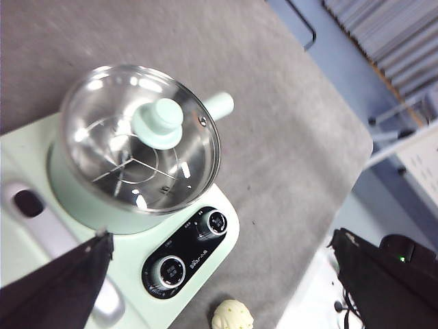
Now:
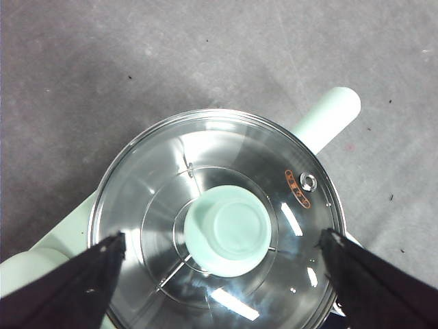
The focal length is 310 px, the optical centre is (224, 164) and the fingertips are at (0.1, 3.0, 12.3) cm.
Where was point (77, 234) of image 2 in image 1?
[19, 146]
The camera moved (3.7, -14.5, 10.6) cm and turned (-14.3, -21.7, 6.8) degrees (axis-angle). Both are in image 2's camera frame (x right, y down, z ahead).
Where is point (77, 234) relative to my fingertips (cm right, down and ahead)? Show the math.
In image 1: (19, 146)
Lens distortion: small
Corrected for the turn = (19, 146) rotated by (14.3, 21.7, -6.8) degrees = (151, 89)
Disparity in y = 89 - 234 = -145 px
Pixels from centre = 89 - 164 = -75 px
Depth = (focal length * move down - pixels from centre * move ahead) / disparity = (310 * (-14.5) - (-75) * 10.6) / (-145) = (-4495 - (-795)) / (-145) = -3700 / (-145) = 25.5 cm
Right of the camera ~ -12.0 cm
Down from the camera ~ 5.6 cm
From the fingertips = (right, down, depth) - fingertips = (-12.0, 5.6, 25.5) - (0.1, 3.0, 12.3) = (-12.1, 2.6, 13.2) cm
Would the fingertips close on that exact spot? no
